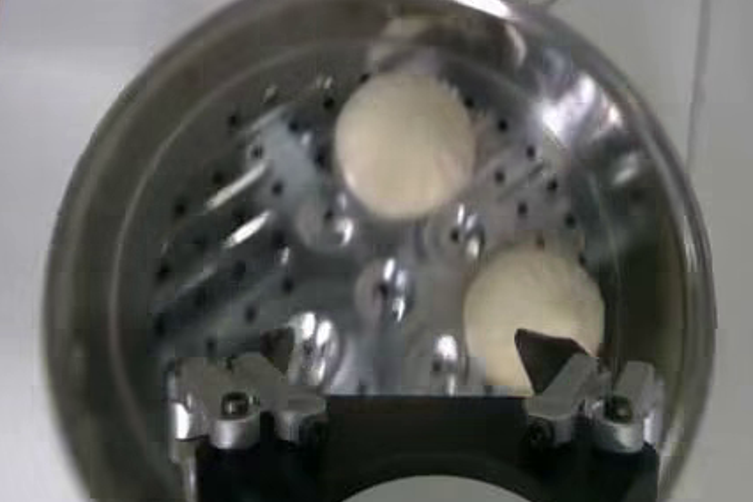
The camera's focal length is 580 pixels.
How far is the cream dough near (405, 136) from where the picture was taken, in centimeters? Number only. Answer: 29.6
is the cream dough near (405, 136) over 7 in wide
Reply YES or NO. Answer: NO
